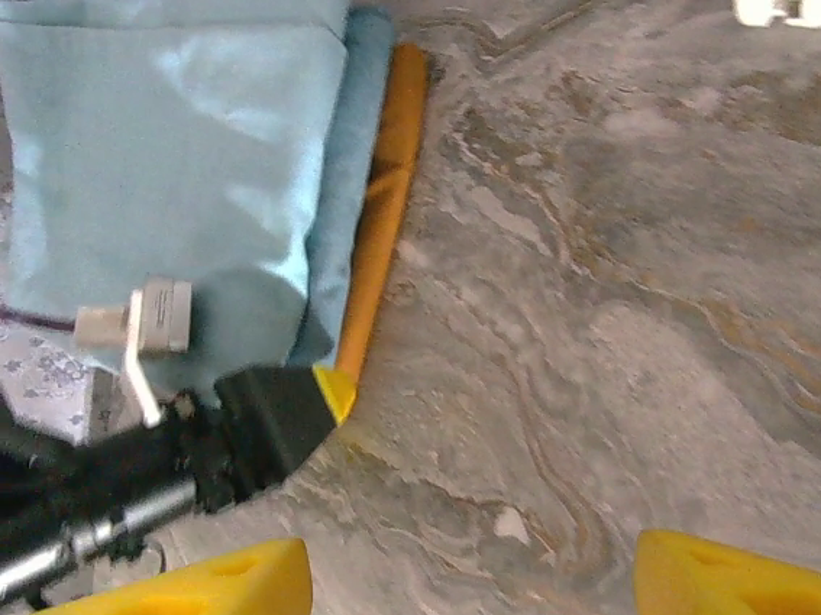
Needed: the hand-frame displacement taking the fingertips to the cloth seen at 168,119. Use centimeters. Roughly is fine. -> 20 left, 5 up and 34 forward
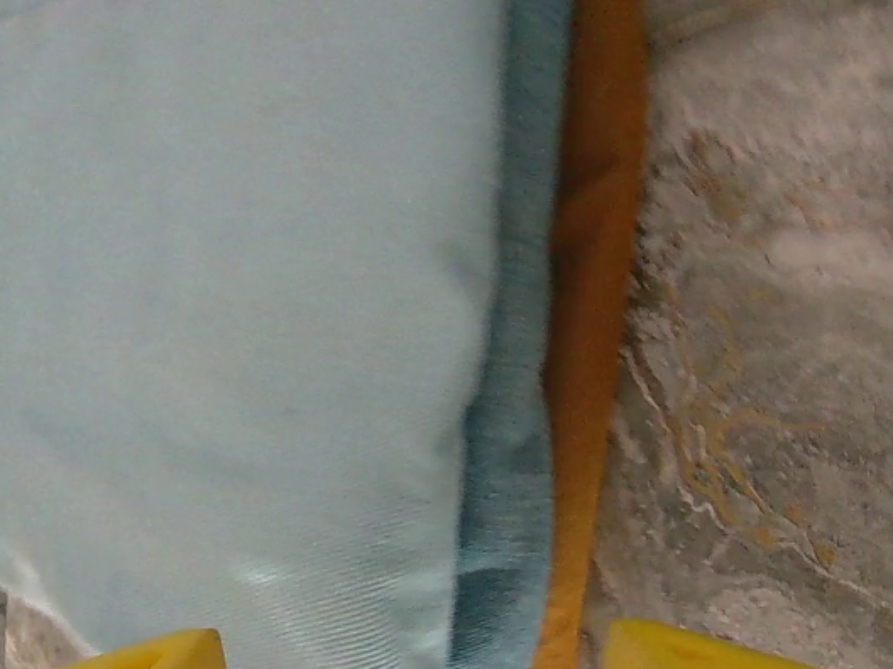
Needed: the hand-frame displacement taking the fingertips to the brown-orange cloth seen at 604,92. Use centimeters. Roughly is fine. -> 6 right, 7 up and 15 forward
